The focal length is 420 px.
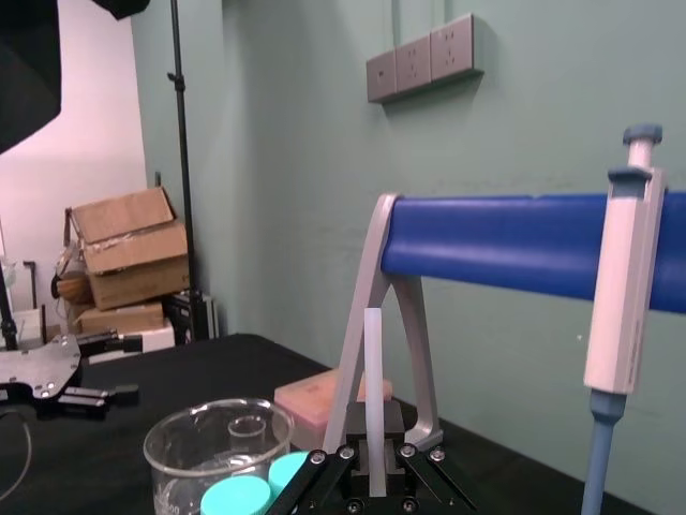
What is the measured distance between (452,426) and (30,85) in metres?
1.288

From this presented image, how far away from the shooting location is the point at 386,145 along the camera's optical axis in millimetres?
928

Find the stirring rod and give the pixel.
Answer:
(374,376)

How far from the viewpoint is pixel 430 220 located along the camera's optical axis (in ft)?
1.162

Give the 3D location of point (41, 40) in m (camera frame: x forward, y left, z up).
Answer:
(1.109, 0.810, 0.594)

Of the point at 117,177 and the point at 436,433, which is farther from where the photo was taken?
the point at 117,177

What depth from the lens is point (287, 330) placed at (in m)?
1.377

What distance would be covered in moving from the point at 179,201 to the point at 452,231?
6.673 feet

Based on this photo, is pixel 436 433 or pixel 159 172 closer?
pixel 436 433

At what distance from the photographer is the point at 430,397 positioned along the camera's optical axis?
0.455m

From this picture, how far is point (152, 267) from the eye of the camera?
1794 mm

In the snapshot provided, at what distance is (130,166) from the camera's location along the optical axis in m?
2.474

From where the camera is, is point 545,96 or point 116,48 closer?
point 545,96

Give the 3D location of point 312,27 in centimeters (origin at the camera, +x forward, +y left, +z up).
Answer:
(108.2, 8.9, 61.1)

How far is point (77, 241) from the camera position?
5.943ft

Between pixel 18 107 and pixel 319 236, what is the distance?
82.7 centimetres

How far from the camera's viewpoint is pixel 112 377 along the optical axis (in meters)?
0.671

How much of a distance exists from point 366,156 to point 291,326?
0.625 meters
